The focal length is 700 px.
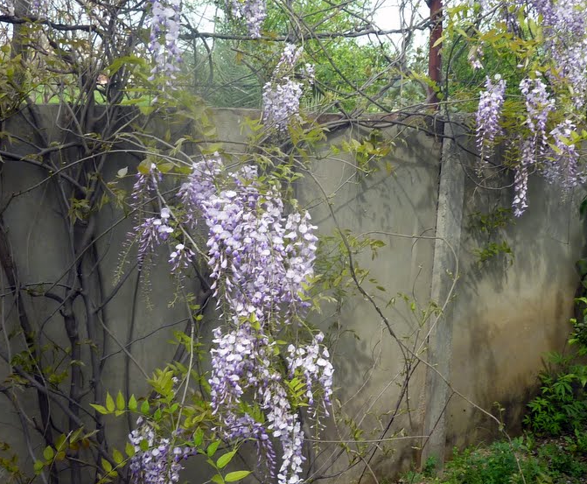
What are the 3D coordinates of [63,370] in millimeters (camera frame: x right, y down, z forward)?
(-826, 462, 2475)

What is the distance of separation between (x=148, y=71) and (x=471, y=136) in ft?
6.38

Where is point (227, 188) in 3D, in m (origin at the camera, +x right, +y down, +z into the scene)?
(-0.22, -0.18, 2.31)

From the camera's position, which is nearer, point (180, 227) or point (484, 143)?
point (180, 227)

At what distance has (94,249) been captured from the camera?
97.7 inches

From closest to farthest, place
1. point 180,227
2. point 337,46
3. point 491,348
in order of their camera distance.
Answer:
point 180,227 < point 491,348 < point 337,46

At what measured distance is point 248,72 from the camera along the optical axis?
3.29 m

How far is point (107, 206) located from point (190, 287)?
464 millimetres

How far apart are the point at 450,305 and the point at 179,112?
1900 millimetres

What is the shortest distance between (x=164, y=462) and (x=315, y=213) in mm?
1256

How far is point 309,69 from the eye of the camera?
313 cm

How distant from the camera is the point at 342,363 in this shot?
10.6 ft

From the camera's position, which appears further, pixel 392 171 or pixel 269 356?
pixel 392 171

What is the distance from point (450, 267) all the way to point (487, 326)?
0.49 meters

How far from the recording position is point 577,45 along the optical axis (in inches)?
140

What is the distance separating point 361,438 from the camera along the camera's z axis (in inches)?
126

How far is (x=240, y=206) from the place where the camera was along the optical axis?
222 centimetres

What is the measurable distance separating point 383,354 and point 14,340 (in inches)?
69.2

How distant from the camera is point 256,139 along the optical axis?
2.59 metres

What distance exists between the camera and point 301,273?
7.99 ft

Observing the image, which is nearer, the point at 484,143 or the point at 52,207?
the point at 52,207

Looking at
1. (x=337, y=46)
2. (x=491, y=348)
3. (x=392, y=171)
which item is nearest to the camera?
(x=392, y=171)

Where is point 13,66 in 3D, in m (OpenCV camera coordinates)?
(-0.85, -0.54, 2.05)
